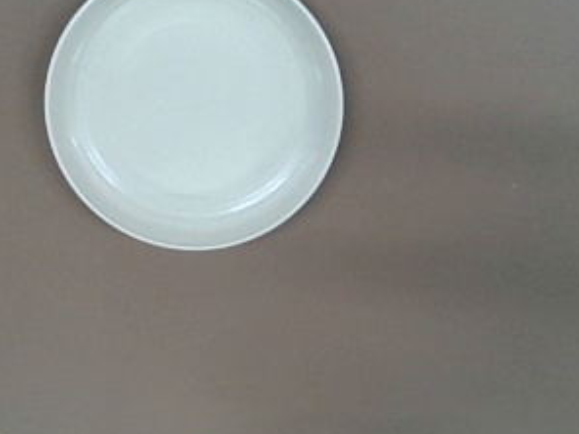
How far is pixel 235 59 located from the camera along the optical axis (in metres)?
0.509

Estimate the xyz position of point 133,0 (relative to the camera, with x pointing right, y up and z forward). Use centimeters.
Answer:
(-10.2, 14.2, 48.5)

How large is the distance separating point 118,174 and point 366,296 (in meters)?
0.208

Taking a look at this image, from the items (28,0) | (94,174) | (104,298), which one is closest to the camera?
(28,0)

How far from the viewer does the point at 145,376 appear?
1.961ft

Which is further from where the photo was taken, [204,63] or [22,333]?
[22,333]

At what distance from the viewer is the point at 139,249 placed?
0.558 m

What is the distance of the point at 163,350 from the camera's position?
0.590 meters

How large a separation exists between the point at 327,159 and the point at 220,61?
9.9 cm

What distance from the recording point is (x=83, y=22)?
47.6 cm

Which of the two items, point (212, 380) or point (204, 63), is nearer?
point (204, 63)

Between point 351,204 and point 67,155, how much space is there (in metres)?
0.205

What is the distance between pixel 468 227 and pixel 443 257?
0.094 feet

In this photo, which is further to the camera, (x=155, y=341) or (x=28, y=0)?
(x=155, y=341)

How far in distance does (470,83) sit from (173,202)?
0.734 feet

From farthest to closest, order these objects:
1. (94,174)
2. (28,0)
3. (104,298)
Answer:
(104,298)
(94,174)
(28,0)

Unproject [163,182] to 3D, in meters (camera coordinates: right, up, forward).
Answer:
(-0.091, 0.025, 0.537)

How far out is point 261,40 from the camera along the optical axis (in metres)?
0.505

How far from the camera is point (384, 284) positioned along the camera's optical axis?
583 millimetres

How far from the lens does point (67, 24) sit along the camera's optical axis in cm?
49.6

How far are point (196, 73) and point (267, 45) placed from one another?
51mm

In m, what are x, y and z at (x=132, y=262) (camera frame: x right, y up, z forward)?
(-0.119, -0.034, 0.562)

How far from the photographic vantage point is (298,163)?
531mm
